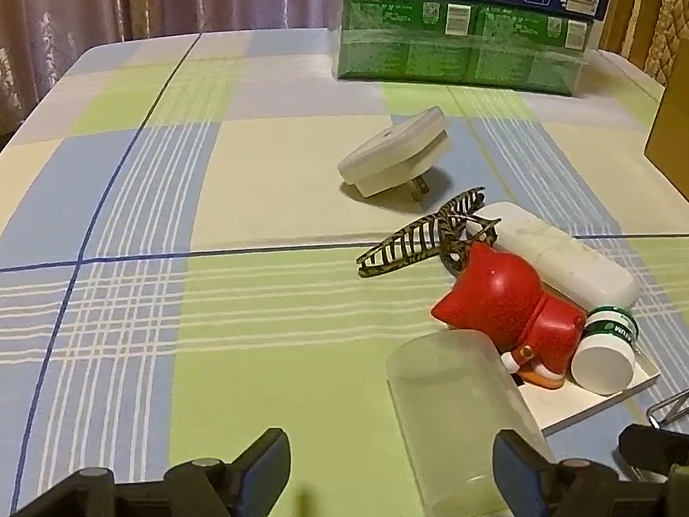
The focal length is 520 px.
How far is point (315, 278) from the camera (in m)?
0.281
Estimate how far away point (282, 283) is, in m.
0.275
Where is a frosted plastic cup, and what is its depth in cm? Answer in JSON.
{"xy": [453, 394], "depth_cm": 20.5}
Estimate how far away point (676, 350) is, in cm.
26.9
